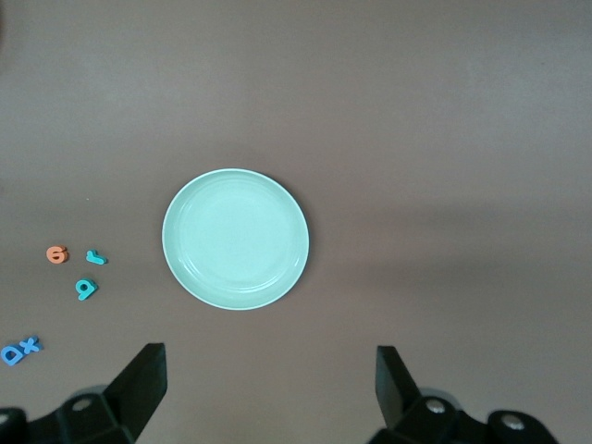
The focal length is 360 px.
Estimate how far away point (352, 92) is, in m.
0.458
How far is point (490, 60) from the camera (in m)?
0.446
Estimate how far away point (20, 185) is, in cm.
49.7
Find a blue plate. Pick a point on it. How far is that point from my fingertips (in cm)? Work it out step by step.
Where the fingertips would meet: pixel (274, 353), depth ≈ 16.4 cm
Blue plate: pixel (235, 231), depth ≈ 49.9 cm
Ahead = object depth - fingertip depth = 49.9 - 16.4 = 33.5 cm
Right of the fingertips ≈ -7.7 cm
Down from the fingertips ≈ -4.8 cm
Straight-line distance = √(ahead² + right² + down²) = √(33.5² + (-7.7)² + (-4.8)²) = 34.7 cm
